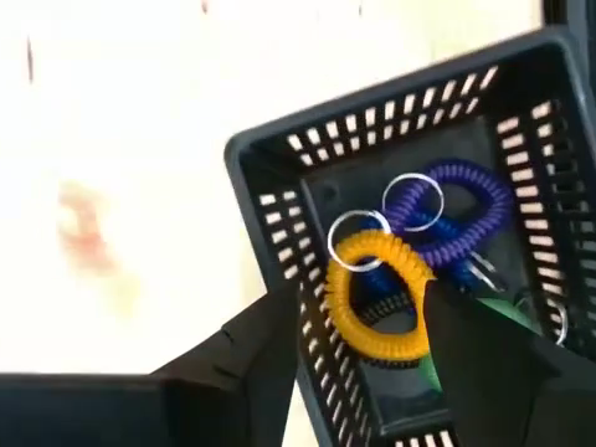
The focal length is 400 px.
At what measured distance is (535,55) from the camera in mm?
147

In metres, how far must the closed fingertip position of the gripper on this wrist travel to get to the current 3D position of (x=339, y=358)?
0.10

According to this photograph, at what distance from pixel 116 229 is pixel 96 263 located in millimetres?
22

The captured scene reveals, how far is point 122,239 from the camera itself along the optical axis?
0.708 feet

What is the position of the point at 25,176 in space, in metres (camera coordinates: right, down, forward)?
(-0.140, -0.024, 0.214)

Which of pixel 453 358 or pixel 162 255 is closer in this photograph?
pixel 453 358

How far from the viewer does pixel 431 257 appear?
7.69 inches

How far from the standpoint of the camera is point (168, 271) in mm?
216

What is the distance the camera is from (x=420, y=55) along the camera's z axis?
0.20m

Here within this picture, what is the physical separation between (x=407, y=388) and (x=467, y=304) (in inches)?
5.94

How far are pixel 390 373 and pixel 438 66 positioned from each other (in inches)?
6.15

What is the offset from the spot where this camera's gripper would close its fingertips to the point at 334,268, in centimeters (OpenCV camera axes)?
(0.2, 0.3, 9.5)

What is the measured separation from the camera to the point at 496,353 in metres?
0.07

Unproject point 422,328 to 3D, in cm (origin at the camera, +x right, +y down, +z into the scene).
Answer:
(6.2, 5.2, 19.5)

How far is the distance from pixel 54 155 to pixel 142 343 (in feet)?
0.35

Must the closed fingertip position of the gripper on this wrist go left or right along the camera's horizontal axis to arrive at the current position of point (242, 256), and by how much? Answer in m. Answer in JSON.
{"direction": "left", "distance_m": 0.046}

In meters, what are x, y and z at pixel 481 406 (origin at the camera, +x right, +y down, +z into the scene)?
(0.035, 0.035, 0.073)

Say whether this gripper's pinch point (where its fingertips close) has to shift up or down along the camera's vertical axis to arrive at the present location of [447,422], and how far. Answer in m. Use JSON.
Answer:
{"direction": "down", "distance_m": 0.089}

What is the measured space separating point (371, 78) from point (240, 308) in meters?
0.14

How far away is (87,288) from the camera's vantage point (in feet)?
0.72

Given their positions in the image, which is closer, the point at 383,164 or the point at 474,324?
the point at 474,324

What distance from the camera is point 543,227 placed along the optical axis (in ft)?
0.63

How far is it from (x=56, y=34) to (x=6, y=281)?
13.0 cm

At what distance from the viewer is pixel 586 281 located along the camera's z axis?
0.546 feet
